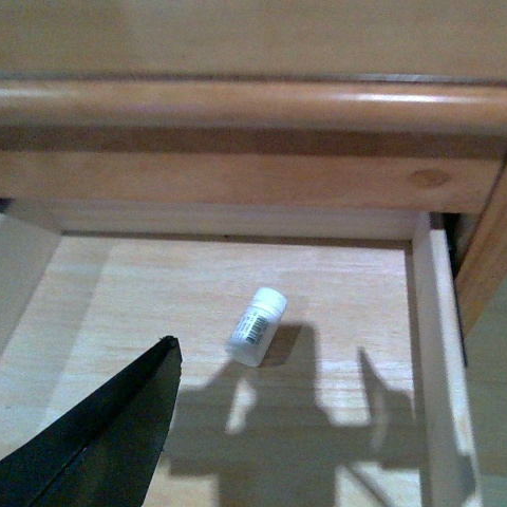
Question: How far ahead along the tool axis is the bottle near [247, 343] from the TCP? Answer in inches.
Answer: 6.2

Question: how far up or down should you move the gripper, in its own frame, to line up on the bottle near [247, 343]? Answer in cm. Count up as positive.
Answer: -13.7

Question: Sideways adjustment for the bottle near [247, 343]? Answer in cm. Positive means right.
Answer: -5.7

